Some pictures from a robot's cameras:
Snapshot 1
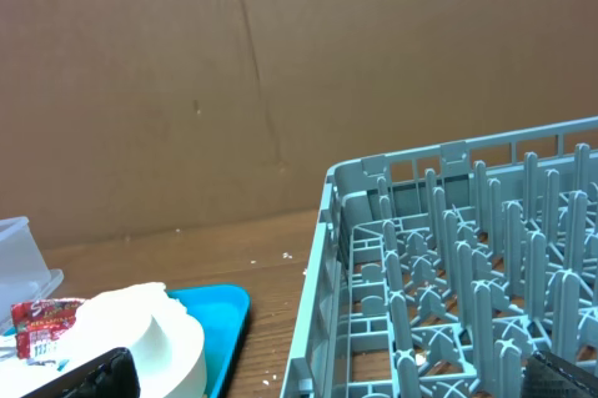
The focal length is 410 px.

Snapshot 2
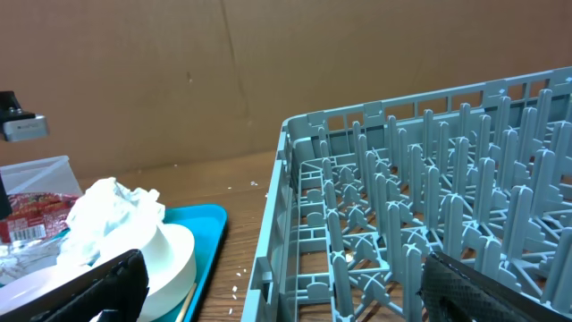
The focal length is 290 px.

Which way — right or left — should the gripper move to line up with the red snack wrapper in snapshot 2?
left
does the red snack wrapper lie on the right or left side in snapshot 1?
left
